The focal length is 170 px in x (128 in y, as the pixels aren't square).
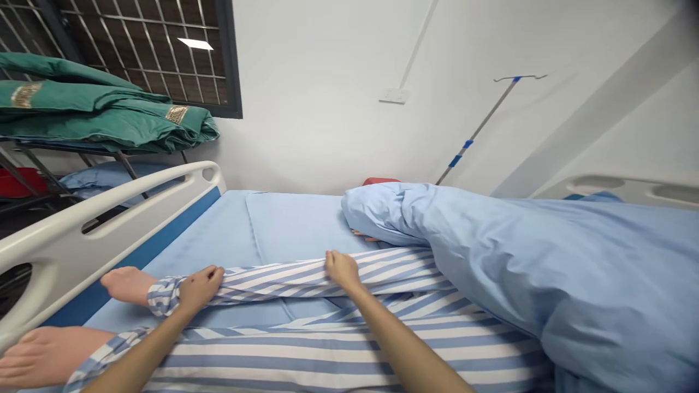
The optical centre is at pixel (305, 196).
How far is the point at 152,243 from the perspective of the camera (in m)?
0.517

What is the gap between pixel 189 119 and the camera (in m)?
0.913

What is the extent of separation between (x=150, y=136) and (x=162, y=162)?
80.4cm

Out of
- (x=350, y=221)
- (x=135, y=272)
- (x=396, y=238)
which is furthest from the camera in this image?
(x=350, y=221)

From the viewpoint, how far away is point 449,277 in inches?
14.95

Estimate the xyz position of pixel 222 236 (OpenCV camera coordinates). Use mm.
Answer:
(-311, 198, 631)

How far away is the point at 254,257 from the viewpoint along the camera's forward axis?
55.4cm

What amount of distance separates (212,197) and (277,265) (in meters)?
0.609

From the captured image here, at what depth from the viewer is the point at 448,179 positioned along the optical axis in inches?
50.25

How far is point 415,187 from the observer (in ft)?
1.931

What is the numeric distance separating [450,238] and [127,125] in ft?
4.037

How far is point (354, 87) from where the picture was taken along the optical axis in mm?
1062

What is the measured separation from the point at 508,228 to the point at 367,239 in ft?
1.323

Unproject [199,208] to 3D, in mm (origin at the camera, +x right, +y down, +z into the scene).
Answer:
(-471, 72, 749)

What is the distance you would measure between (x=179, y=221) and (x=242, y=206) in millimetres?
257

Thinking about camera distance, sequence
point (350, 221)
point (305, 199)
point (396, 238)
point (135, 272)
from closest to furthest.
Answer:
point (135, 272)
point (396, 238)
point (350, 221)
point (305, 199)

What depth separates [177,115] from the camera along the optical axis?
854mm

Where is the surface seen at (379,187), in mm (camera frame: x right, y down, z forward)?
(285, -44, 659)

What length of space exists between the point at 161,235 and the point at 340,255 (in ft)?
1.863

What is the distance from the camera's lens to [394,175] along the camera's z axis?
1.345m

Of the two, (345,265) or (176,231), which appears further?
(176,231)

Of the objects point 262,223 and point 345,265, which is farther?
point 262,223

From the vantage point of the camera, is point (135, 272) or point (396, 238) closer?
point (135, 272)
